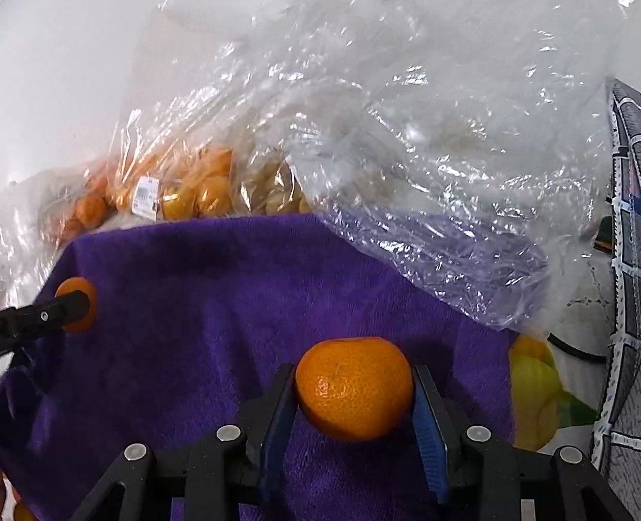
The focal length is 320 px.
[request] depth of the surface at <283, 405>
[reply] I'd say 89 mm.
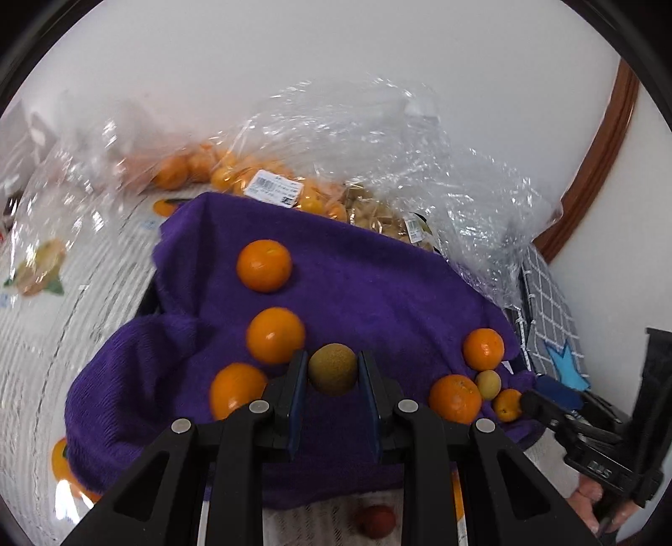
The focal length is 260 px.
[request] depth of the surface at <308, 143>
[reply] I'd say 279 mm.
